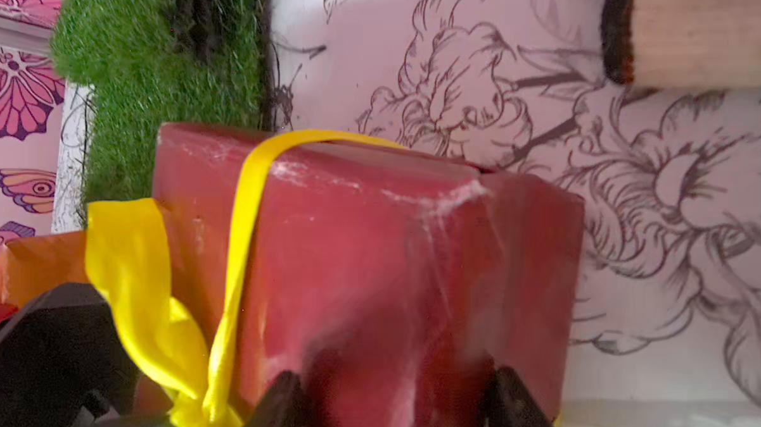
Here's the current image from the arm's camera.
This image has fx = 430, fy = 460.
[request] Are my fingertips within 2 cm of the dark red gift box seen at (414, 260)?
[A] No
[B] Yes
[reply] A
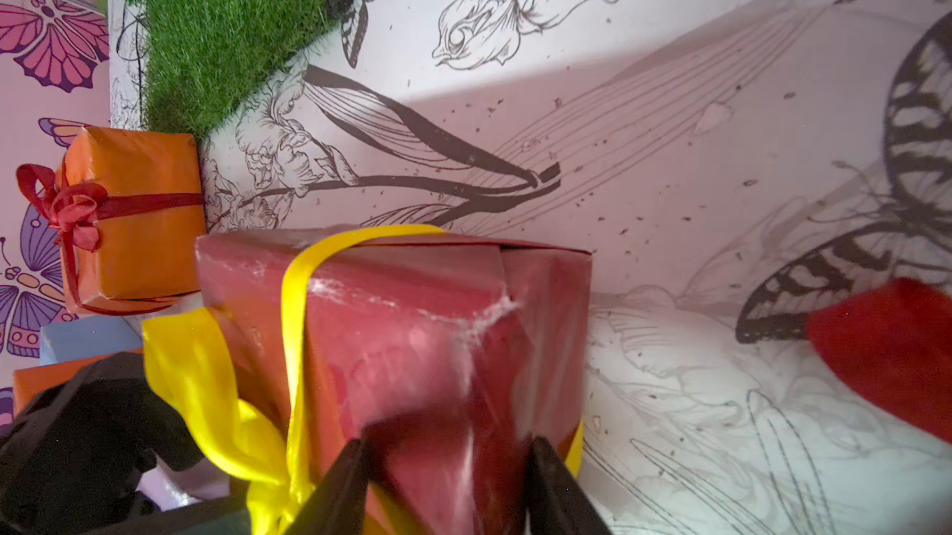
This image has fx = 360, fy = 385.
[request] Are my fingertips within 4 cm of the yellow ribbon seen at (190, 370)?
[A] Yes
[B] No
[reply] B
